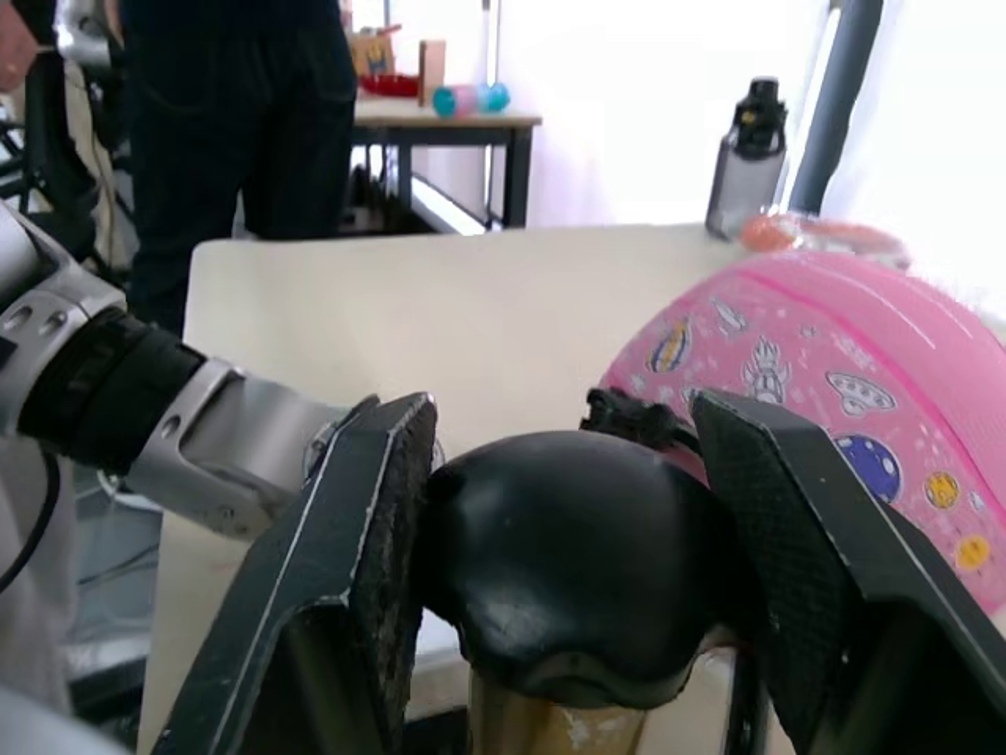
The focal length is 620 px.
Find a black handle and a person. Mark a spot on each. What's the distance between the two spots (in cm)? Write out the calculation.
Black handle: pixel (574, 549), depth ≈ 7.1 cm
Person: pixel (238, 109), depth ≈ 101.8 cm
Gap in the image plane ≈ 65.1 cm
Depth gap = 101.8 − 7.1 = 94.7 cm
Distance = √(gap in the image plane² + depth gap²) = √(65.1² + 94.7²) = 114.9 cm
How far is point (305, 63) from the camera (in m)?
1.025
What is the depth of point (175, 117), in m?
1.003
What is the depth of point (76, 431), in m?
0.227
